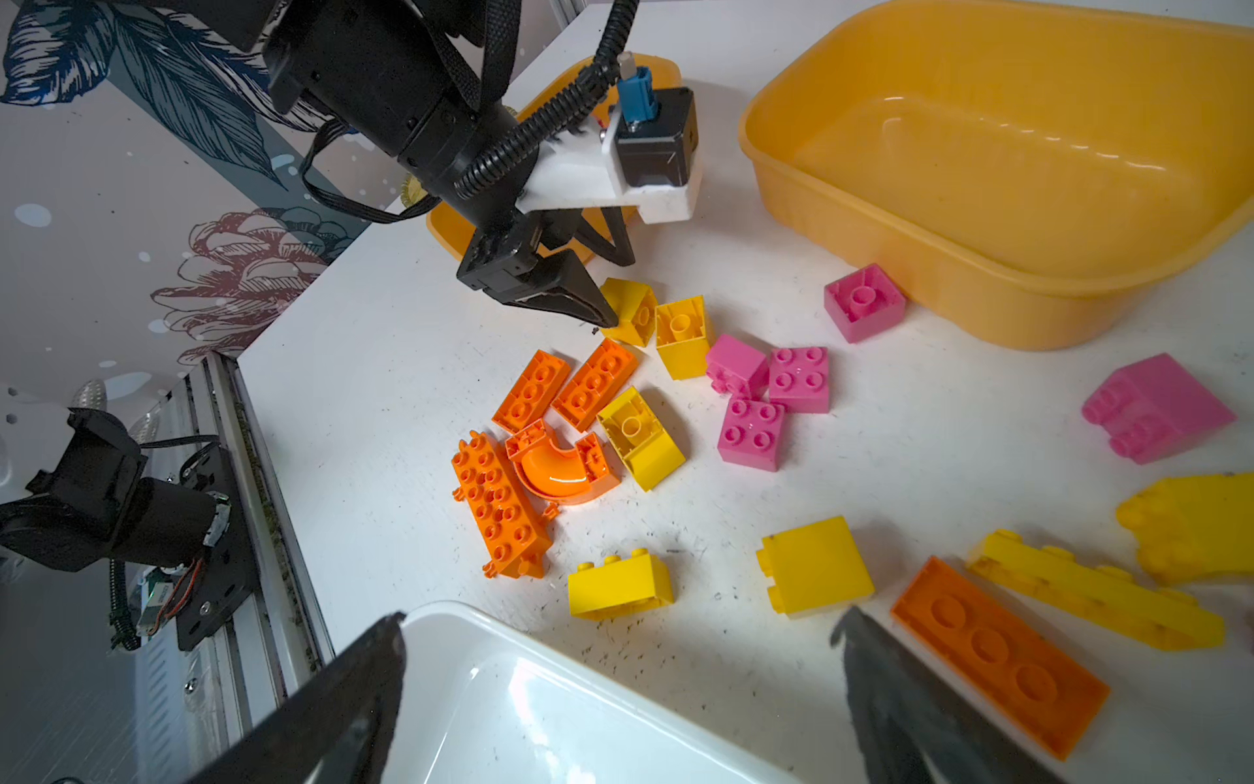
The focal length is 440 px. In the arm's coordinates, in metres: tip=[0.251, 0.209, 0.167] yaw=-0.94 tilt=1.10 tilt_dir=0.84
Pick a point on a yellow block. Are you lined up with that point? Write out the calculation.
Yellow block: pixel (1047, 578)
Where the gripper would land, going straight down: (737, 670)
Gap right in the picture ≈ 0.125 m
Gap up in the picture ≈ 0.024 m
Picture right, in the arm's axes = (cos(yaw), sin(yaw)) = (cos(-0.94), sin(-0.94)) = (0.590, -0.808)
Picture up, in the arm's axes = (-sin(yaw), cos(yaw)) = (0.808, 0.590)
Move = gap right * picture right + gap up * picture up = 0.125 * (0.590, -0.808) + 0.024 * (0.808, 0.590) = (0.093, -0.087) m
New position = tip + move = (0.251, 0.209) + (0.093, -0.087) = (0.344, 0.122) m
Distance to move = sqrt(0.093^2 + (-0.087)^2) = 0.127 m
Lined up (within 0.02 m)? 0.127 >= 0.02, so no
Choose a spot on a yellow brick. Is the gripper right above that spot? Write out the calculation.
Yellow brick: pixel (812, 559)
Where the gripper would land, going straight down: (737, 670)
Gap right in the picture ≈ 0.044 m
Gap up in the picture ≈ 0.038 m
Picture right, in the arm's axes = (cos(yaw), sin(yaw)) = (cos(-0.94), sin(-0.94)) = (0.590, -0.808)
Picture up, in the arm's axes = (-sin(yaw), cos(yaw)) = (0.808, 0.590)
Move = gap right * picture right + gap up * picture up = 0.044 * (0.590, -0.808) + 0.038 * (0.808, 0.590) = (0.057, -0.013) m
New position = tip + move = (0.251, 0.209) + (0.057, -0.013) = (0.308, 0.196) m
Distance to move = sqrt(0.057^2 + (-0.013)^2) = 0.058 m
Lined up (within 0.02 m)? 0.058 >= 0.02, so no
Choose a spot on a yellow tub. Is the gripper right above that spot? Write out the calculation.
Yellow tub: pixel (1016, 151)
Where the gripper would land, going straight down: (737, 670)
Gap right in the picture ≈ 0.221 m
Gap up in the picture ≈ 0.263 m
Picture right, in the arm's axes = (cos(yaw), sin(yaw)) = (cos(-0.94), sin(-0.94)) = (0.590, -0.808)
Picture up, in the arm's axes = (-sin(yaw), cos(yaw)) = (0.808, 0.590)
Move = gap right * picture right + gap up * picture up = 0.221 * (0.590, -0.808) + 0.263 * (0.808, 0.590) = (0.343, -0.023) m
New position = tip + move = (0.251, 0.209) + (0.343, -0.023) = (0.594, 0.186) m
Distance to move = sqrt(0.343^2 + (-0.023)^2) = 0.344 m
Lined up (within 0.02 m)? 0.344 >= 0.02, so no
